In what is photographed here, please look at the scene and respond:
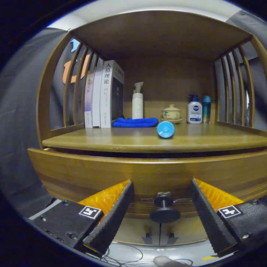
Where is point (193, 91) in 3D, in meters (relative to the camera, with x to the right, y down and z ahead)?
(0.264, -0.224, 0.465)

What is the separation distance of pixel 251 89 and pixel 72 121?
1.862 ft

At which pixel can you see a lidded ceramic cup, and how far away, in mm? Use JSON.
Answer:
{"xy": [171, 112], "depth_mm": 430}

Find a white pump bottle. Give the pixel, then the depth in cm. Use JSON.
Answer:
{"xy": [137, 102], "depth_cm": 49.0}

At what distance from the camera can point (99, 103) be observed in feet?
1.304

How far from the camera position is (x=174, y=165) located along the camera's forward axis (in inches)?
4.96

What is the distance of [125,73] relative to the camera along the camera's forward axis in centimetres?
51.9

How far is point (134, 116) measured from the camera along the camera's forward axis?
49.6 cm

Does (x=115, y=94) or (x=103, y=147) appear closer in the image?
(x=103, y=147)

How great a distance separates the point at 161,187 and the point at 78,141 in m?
0.165

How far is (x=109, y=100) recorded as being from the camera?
38.9 cm

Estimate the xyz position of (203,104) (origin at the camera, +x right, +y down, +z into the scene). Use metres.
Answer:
(0.296, -0.149, 0.437)

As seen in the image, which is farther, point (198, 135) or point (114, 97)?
point (114, 97)

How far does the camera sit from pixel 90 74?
38.8 cm

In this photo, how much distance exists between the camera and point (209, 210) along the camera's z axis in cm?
6.1

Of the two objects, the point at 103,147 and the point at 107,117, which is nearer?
the point at 103,147

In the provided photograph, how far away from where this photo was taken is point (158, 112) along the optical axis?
51.9 cm

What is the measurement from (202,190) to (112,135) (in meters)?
0.206

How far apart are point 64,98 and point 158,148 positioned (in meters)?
0.333

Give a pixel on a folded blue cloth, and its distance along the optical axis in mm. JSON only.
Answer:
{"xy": [135, 122], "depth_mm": 395}
